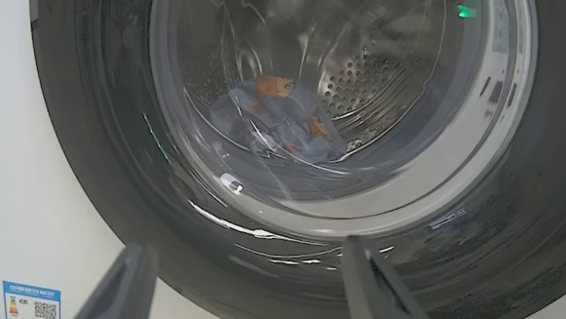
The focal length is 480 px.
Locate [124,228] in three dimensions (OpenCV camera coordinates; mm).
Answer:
(-143, 63, 417)

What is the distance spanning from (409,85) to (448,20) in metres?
0.068

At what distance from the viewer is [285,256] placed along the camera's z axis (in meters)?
0.425

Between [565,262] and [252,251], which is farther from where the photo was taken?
[252,251]

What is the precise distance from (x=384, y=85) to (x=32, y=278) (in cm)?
42.0

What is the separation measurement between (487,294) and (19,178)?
41.9 centimetres

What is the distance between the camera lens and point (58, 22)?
355mm

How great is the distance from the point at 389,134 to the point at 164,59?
0.742 feet

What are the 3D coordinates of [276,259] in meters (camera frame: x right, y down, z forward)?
(-0.006, 0.091, 0.423)

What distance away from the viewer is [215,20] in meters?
0.428

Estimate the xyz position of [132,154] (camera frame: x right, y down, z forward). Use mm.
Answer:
(-133, -4, 414)

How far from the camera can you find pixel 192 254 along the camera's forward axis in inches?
16.54

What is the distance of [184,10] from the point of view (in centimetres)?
40.5

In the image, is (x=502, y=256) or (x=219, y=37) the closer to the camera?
(x=502, y=256)

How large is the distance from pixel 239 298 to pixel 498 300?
20.4 cm

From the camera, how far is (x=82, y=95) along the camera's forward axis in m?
0.381

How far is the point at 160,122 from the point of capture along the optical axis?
423 millimetres

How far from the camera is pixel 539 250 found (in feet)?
1.097

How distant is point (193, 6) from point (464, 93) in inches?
9.66

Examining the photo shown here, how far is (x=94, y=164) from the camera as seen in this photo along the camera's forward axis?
0.407 meters
